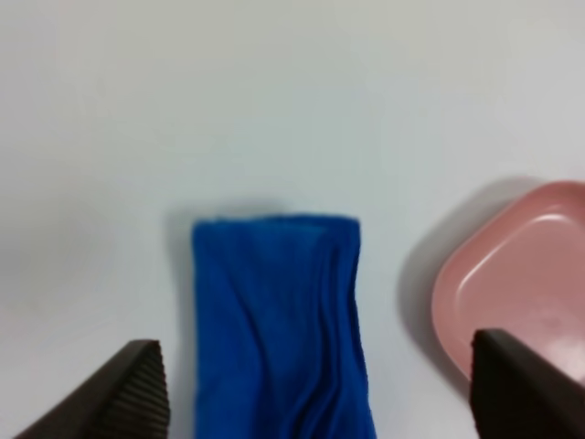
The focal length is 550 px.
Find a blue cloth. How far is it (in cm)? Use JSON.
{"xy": [281, 368], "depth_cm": 31.0}
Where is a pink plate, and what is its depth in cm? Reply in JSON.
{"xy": [515, 279], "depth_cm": 33.5}
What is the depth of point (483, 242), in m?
0.34
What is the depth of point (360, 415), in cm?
30.9
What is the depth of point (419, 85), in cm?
34.6
